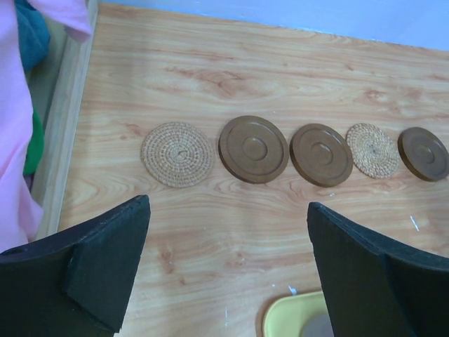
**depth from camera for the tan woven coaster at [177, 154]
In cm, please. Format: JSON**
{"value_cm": 37.8}

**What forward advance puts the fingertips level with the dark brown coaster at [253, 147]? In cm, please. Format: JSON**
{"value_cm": 21.1}

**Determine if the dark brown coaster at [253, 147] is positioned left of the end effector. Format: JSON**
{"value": false}

